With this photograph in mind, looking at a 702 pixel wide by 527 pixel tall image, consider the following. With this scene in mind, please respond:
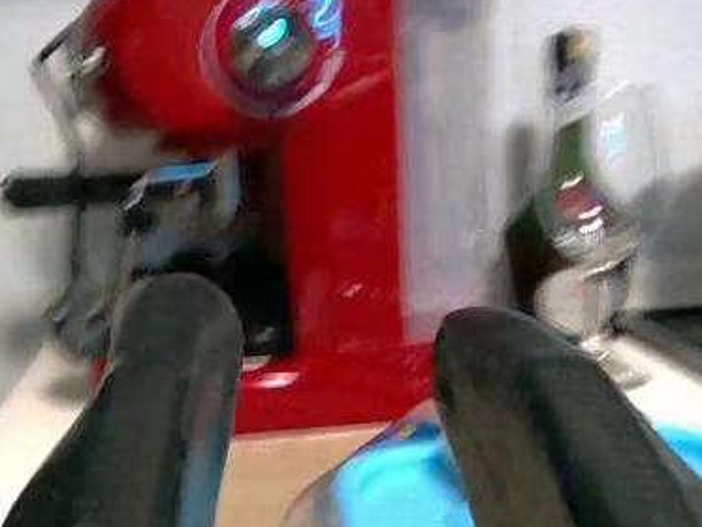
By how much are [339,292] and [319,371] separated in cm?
4.9

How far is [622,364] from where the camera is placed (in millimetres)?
555

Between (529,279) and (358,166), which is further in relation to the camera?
(529,279)

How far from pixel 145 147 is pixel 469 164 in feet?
0.69

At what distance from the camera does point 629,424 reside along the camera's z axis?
0.231 ft

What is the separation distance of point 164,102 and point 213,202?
0.10 meters

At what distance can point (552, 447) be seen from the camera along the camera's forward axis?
70mm

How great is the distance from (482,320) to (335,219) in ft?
1.15

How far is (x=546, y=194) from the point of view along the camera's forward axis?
0.58m

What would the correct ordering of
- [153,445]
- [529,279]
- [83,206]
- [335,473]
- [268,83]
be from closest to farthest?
1. [153,445]
2. [335,473]
3. [268,83]
4. [83,206]
5. [529,279]

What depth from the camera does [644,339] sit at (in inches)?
23.83

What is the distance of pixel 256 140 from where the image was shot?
1.453ft

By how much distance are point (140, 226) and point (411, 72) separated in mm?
180

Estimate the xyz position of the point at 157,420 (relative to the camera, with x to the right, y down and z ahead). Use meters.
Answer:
(-0.017, 0.014, 0.066)

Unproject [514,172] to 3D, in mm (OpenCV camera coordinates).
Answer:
(139, -79, 678)

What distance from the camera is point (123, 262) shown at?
0.44 m

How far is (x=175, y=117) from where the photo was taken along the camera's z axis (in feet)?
1.37

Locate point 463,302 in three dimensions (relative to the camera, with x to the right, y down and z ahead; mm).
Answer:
(68, 24, 479)

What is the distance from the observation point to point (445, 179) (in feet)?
1.50

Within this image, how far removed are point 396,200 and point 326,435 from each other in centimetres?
14.2

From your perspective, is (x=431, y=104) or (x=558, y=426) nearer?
(x=558, y=426)

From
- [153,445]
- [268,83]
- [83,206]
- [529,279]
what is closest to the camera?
[153,445]

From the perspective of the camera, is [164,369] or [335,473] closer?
[164,369]
